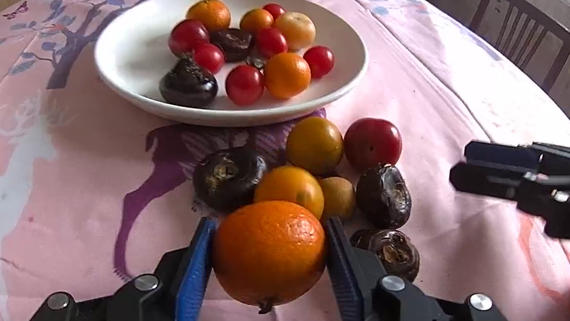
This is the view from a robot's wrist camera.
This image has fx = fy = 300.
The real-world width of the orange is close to 4.0cm.
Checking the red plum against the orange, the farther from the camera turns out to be the red plum.
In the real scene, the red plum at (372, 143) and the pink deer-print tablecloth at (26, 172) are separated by 24.7cm, point to point.
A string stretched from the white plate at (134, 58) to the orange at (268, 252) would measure 24.6cm.
